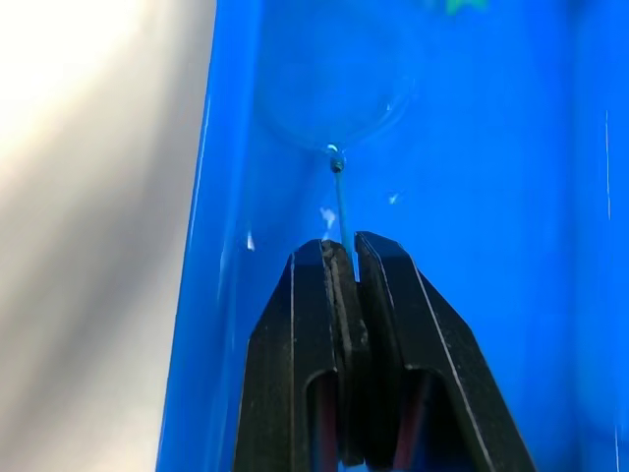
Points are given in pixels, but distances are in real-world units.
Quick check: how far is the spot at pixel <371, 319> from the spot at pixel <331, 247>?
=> 0.023 m
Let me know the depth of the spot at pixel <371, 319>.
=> 0.069 m
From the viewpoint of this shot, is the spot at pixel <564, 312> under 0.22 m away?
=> yes
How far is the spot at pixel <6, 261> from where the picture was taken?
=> 0.140 m
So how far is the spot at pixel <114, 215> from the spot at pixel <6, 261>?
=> 0.040 m
